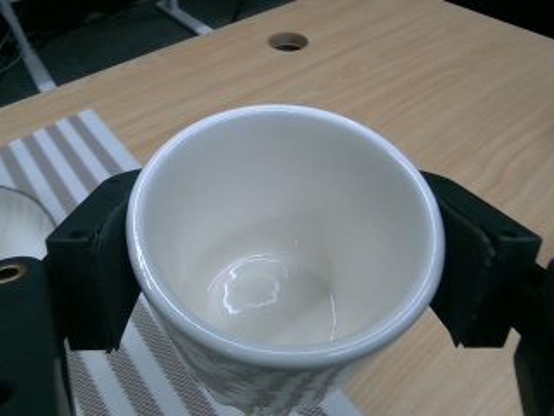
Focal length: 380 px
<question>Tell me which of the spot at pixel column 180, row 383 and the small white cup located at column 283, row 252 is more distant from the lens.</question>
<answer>the spot at pixel column 180, row 383</answer>
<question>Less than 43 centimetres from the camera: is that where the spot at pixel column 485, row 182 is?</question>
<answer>yes</answer>
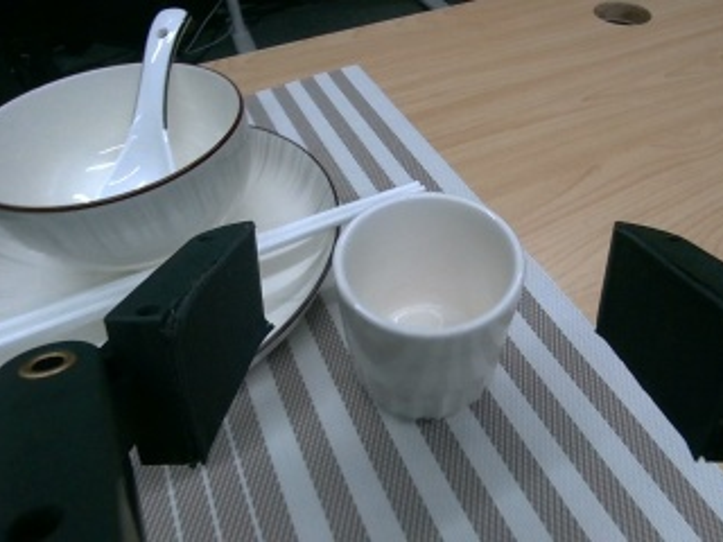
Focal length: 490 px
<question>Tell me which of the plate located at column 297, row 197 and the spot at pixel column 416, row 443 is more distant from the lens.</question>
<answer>the plate located at column 297, row 197</answer>
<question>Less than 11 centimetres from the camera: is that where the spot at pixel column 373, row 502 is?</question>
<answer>no</answer>
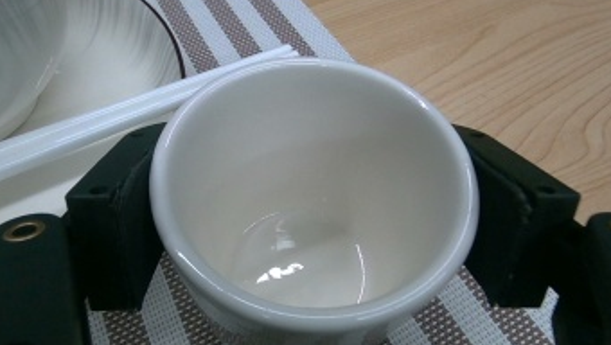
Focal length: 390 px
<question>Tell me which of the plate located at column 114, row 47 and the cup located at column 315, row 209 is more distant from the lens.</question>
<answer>the plate</answer>
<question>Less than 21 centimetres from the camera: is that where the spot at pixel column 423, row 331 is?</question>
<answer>yes</answer>
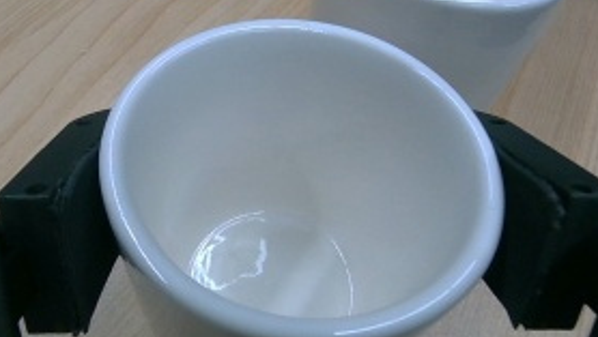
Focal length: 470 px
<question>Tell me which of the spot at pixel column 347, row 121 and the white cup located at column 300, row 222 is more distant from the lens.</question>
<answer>the white cup located at column 300, row 222</answer>
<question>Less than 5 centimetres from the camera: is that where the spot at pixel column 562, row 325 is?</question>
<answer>no</answer>
